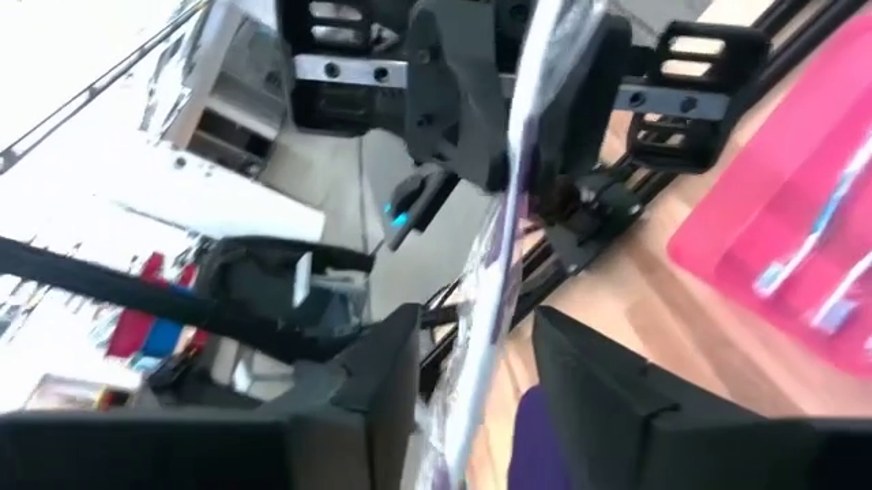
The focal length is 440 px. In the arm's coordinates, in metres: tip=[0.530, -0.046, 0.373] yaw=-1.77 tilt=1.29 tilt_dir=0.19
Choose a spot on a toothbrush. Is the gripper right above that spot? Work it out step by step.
Toothbrush: at (780, 271)
Where the gripper would land: right of the picture
Error right in the picture: about 0.010 m (measured in the arm's xy plane; from this camera angle, the point appears left of the landing spot)
Error up in the picture: about 0.185 m
Picture right, in the arm's axes = (cos(yaw), sin(yaw)) = (cos(-1.77), sin(-1.77)) = (-0.198, -0.980)
Picture up, in the arm's axes = (-sin(yaw), cos(yaw)) = (0.980, -0.198)
Move = error right * picture right + error up * picture up = 0.010 * (-0.198, -0.980) + 0.185 * (0.980, -0.198) = (0.179, -0.046) m
New position = tip + move = (0.530, -0.046) + (0.179, -0.046) = (0.709, -0.092) m
Distance to move = sqrt(0.179^2 + (-0.046)^2) = 0.185 m
Lined up (within 0.02 m)? 0.185 >= 0.02, so no
